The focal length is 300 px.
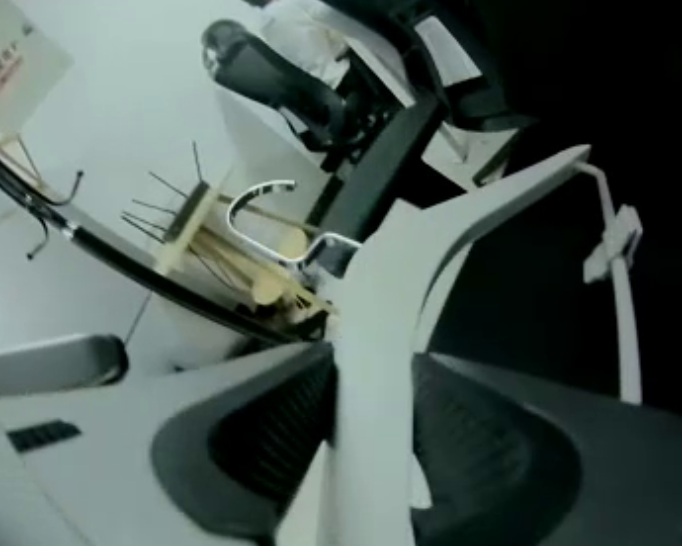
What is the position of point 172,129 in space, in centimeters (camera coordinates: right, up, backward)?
(-84.2, 65.0, -125.1)

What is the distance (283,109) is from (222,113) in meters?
0.368

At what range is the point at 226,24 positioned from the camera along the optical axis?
906mm

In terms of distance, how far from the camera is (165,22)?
109.6cm

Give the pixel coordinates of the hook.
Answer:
(232, 212)

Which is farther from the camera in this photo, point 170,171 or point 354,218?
point 170,171

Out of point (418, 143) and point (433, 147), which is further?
point (433, 147)

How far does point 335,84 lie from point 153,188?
39.66 inches

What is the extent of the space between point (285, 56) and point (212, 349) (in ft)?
4.438

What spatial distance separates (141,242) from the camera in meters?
1.309

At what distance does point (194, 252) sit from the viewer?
138.4cm

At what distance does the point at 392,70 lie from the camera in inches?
32.90

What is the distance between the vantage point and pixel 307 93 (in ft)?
3.822

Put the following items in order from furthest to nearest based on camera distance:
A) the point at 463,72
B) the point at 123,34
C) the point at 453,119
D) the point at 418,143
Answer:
1. the point at 123,34
2. the point at 453,119
3. the point at 463,72
4. the point at 418,143

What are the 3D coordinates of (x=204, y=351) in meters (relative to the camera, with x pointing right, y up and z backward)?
(-0.578, -0.349, -1.270)

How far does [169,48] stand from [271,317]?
1547 millimetres

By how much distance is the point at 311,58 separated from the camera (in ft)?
3.679

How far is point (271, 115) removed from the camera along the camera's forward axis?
1.498m
